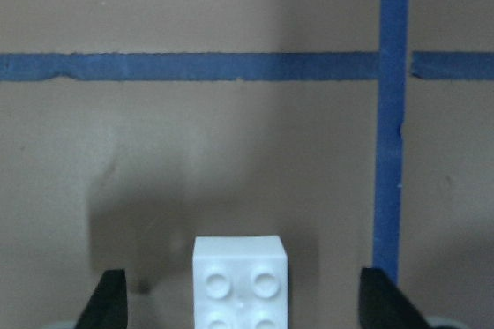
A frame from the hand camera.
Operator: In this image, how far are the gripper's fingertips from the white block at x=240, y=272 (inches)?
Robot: 0.8 inches
